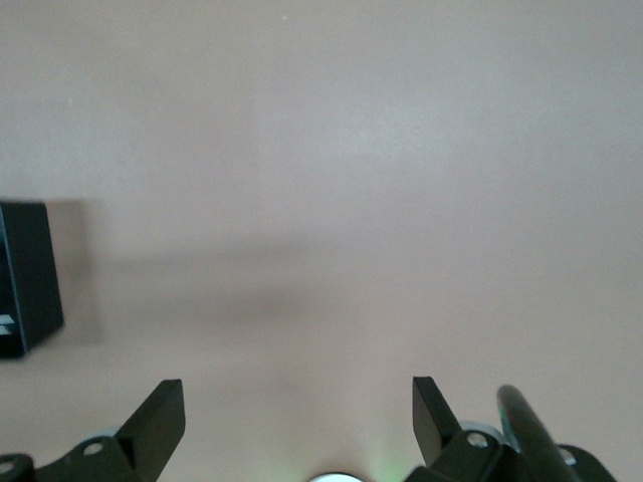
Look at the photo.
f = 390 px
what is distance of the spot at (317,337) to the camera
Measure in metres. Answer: around 0.678 m
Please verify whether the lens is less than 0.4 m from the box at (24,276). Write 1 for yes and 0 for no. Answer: 0
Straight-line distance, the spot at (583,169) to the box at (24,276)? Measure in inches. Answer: around 34.9 in
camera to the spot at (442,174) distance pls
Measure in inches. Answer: around 24.8 in
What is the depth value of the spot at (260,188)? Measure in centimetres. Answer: around 63.5 cm
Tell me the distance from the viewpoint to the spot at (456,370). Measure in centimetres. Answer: around 68.6 cm
